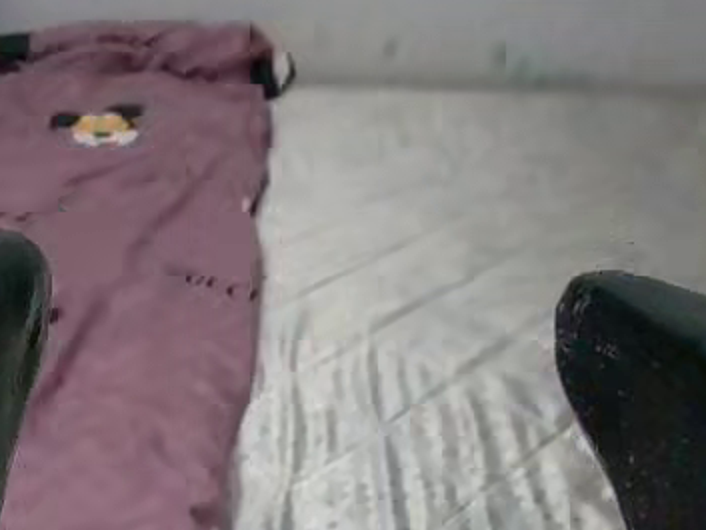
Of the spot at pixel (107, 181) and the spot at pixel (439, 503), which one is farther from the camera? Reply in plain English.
The spot at pixel (107, 181) is further away.
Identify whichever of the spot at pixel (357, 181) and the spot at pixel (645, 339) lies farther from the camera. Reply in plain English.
It would be the spot at pixel (357, 181).
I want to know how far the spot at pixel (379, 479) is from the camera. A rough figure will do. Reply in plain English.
I'd estimate 24 inches.
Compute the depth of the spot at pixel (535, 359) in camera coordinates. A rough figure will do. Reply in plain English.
It's roughly 29 inches from the lens.
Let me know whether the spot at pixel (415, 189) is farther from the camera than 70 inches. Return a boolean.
false
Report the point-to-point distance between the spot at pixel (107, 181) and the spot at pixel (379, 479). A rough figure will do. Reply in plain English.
About 21 inches.
